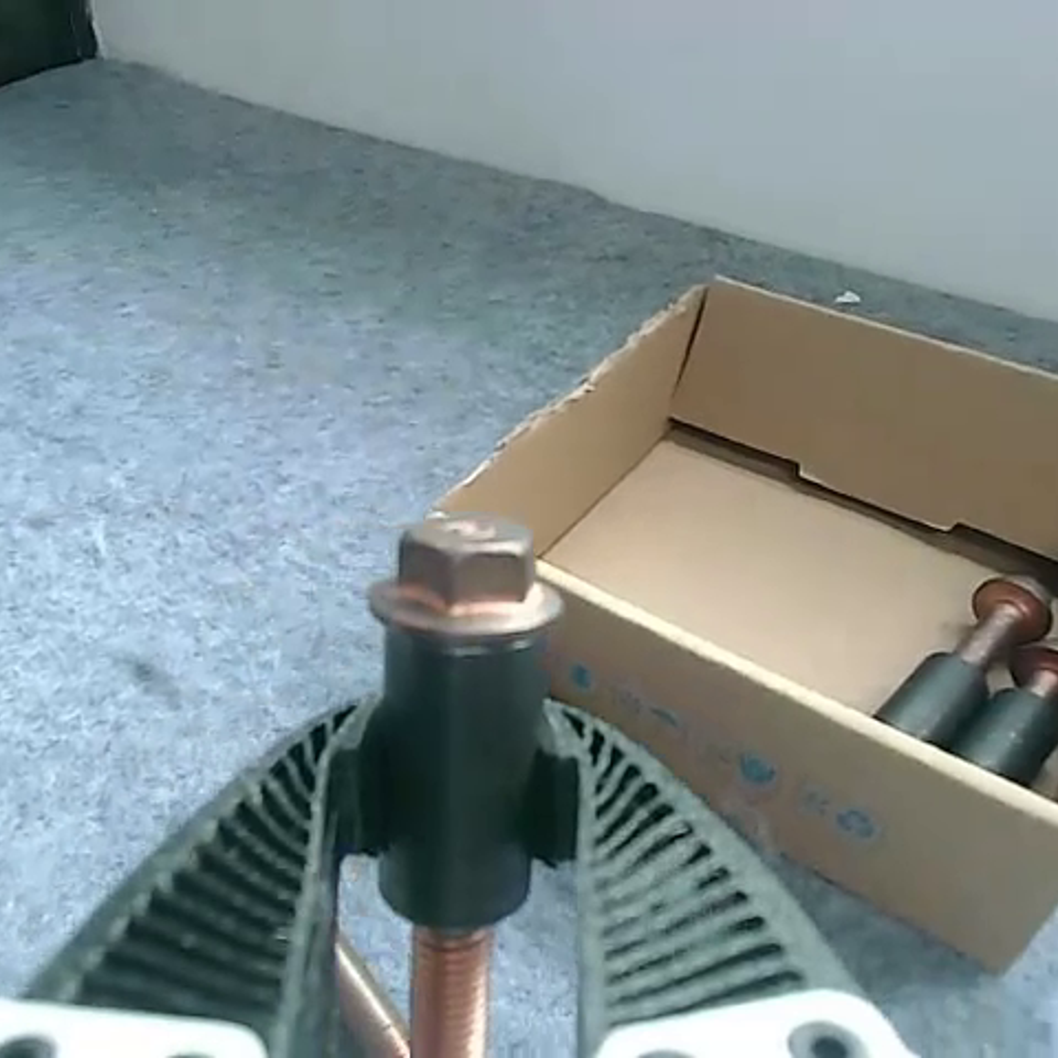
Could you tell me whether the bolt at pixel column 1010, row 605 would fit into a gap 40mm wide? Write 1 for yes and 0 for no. 1
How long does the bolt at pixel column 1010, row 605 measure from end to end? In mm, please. Roughly 26mm at its longest.
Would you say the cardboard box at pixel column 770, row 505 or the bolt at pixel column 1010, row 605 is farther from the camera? The cardboard box, it's more distant.
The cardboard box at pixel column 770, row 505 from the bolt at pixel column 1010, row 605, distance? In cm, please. Best guess: 7.9cm.
